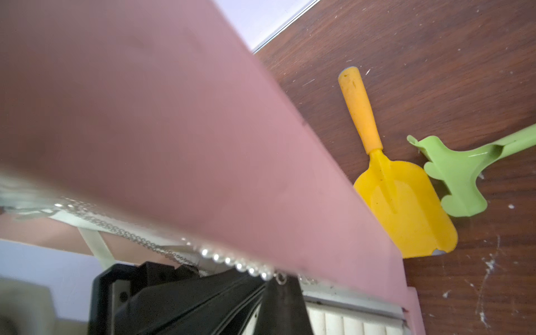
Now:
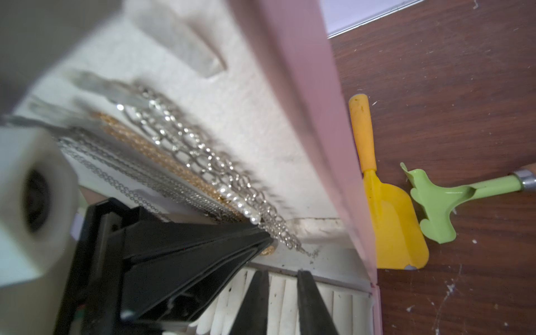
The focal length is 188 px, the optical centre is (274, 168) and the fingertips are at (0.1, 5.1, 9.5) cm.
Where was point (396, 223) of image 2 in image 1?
[415, 204]
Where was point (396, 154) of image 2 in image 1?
[402, 124]
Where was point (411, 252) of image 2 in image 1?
[437, 235]
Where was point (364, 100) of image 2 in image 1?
[354, 73]
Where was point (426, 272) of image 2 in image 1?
[459, 251]
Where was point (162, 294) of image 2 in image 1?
out of view
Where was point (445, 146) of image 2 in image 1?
[458, 101]
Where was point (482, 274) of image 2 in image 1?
[527, 243]
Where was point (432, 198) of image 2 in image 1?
[452, 167]
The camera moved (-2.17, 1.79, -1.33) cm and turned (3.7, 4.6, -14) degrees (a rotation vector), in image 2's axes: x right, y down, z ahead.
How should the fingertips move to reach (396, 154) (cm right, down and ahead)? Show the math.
Match in image 1: (402, 124)
Lens distortion: small, but non-square pixels can throw off triangulation
Depth ≈ 23.4 cm
Right of the camera = (x − centre x) × depth / focal length = (396 − 274) × 23.4 / 188 = 15.2 cm
Down from the camera = (y − centre y) × depth / focal length = (154 − 168) × 23.4 / 188 = -1.7 cm
Offset = (right, down, depth) − fingertips = (15.2, -1.7, 23.4) − (0.1, 5.1, 9.5) = (15.1, -6.8, 13.9) cm
Between the fingers? no
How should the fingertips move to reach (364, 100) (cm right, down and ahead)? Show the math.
Match in image 1: (354, 73)
Lens distortion: small, but non-square pixels can throw off triangulation
Depth ≈ 25.3 cm
Right of the camera ≈ 12.1 cm
Down from the camera ≈ -8.6 cm
Offset = (right, down, depth) − fingertips = (12.1, -8.6, 25.3) − (0.1, 5.1, 9.5) = (12.0, -13.7, 15.8) cm
Between the fingers? no
